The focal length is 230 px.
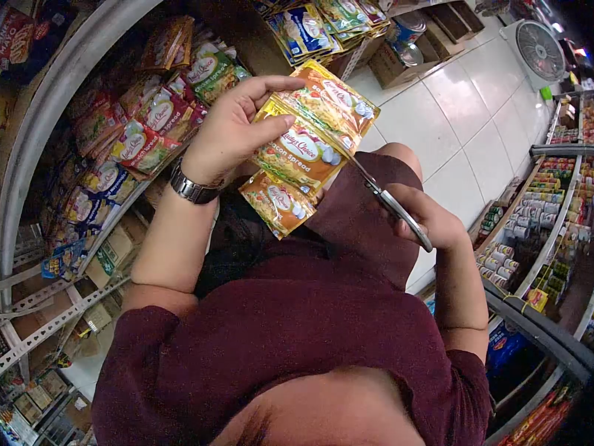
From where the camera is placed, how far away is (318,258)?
13.73 inches

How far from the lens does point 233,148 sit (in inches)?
7.40

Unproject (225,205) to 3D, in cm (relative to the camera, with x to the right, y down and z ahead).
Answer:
(-13.2, -3.2, 40.8)

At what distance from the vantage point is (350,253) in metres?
0.350

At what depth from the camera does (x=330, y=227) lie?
1.231 ft

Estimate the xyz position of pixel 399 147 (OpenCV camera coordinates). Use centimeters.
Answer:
(22.1, -15.7, 43.1)

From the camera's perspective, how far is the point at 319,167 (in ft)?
0.803

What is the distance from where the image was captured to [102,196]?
1.171ft

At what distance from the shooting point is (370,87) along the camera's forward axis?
2.702 feet

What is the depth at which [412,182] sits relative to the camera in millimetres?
415

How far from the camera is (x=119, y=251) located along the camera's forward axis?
51.4 cm

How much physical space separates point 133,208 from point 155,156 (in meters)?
0.252

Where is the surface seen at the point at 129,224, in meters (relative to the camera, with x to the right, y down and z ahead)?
(-0.468, 0.005, 0.514)
